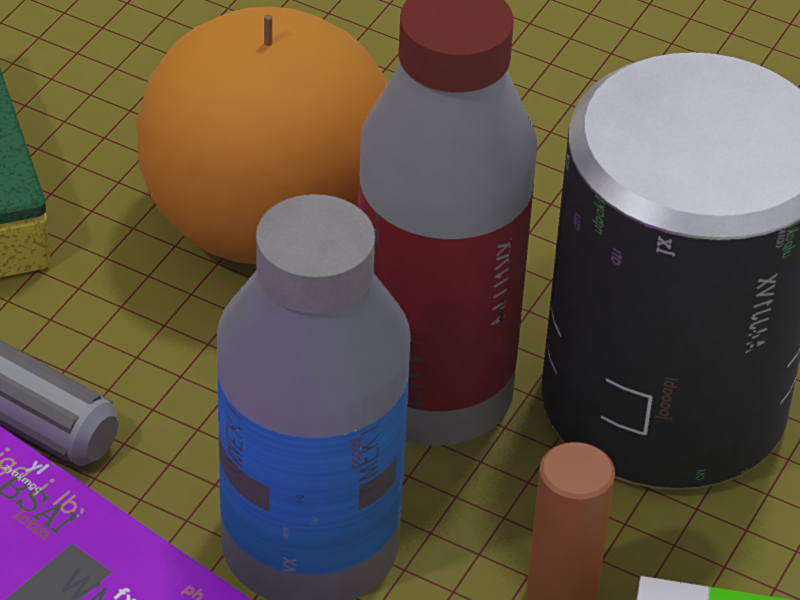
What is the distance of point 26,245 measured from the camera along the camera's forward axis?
2.705ft

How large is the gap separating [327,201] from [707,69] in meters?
0.125

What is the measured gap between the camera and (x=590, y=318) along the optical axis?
0.744 m

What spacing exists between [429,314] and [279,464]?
0.073 metres

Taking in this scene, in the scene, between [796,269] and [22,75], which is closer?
[796,269]

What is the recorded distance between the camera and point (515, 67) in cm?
91.2

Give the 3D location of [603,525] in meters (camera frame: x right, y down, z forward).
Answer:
(0.055, 0.061, 0.722)

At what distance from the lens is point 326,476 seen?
2.320 feet

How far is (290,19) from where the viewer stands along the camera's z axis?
0.812 metres

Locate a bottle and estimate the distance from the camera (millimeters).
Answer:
[452, 211], 723 millimeters

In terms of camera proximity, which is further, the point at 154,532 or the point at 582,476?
the point at 154,532

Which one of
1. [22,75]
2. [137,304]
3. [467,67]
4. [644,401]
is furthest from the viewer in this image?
[22,75]

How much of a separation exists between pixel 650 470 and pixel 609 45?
0.203 metres

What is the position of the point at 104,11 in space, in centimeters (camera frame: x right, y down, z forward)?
(-10.2, -10.0, 92.5)

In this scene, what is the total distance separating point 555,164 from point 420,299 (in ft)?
0.476

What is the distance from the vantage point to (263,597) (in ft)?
2.455

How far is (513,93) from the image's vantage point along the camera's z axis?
722mm

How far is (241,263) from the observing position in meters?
0.841
